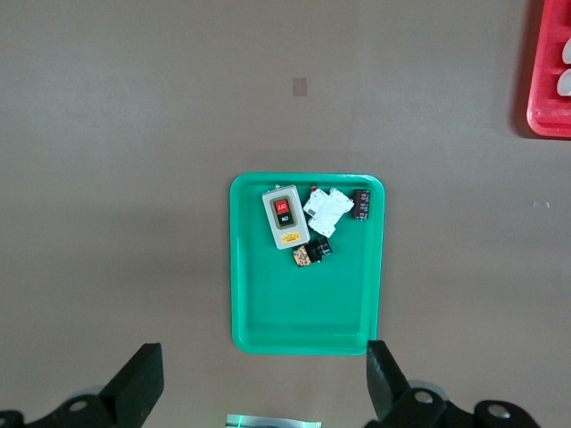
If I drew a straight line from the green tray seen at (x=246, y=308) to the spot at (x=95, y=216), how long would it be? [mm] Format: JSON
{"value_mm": 324}

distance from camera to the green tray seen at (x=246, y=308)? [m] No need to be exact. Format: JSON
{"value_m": 0.65}

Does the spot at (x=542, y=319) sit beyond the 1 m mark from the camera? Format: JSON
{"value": false}

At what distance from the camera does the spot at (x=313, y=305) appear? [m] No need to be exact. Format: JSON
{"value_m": 0.65}

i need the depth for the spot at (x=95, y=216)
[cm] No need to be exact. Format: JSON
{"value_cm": 63}

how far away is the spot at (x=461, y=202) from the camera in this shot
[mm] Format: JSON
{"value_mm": 615}

